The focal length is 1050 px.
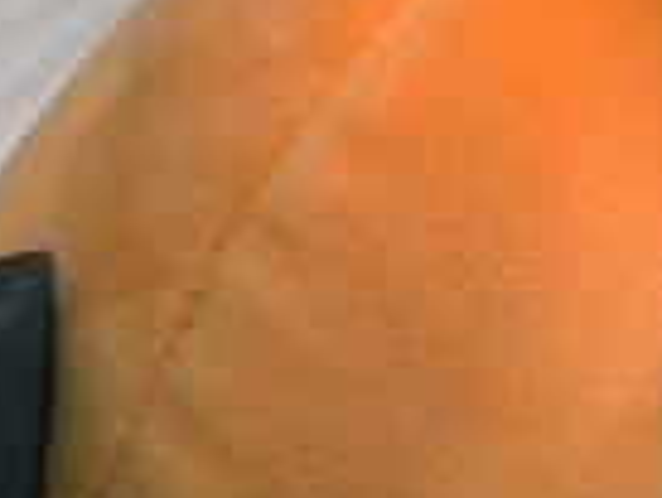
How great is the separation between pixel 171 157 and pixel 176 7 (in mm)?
17

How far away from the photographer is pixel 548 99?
0.085m

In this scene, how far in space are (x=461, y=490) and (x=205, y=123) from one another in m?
0.037

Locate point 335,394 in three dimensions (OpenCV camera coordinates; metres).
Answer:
(0.000, 0.011, 0.080)

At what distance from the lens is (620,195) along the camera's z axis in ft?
0.276

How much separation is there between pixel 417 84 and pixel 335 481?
0.104ft

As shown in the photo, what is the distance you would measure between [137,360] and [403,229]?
0.079 ft

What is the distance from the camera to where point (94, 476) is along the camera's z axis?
8.5 cm

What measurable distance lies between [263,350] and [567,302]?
0.024 m

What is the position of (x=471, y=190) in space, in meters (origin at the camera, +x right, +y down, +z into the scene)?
(0.011, -0.004, 0.082)

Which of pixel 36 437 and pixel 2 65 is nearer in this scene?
pixel 36 437

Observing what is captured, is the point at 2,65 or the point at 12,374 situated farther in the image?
the point at 2,65

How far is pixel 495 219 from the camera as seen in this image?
0.269 ft

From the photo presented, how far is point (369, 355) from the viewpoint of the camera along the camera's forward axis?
0.081 metres

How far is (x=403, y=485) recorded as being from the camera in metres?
0.079

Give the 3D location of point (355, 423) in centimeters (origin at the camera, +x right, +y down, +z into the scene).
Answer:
(0.2, 1.3, 8.0)

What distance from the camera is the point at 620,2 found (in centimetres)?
9.1

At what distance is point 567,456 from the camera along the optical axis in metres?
0.080

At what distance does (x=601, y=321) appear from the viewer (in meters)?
0.082

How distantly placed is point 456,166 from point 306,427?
0.023 m
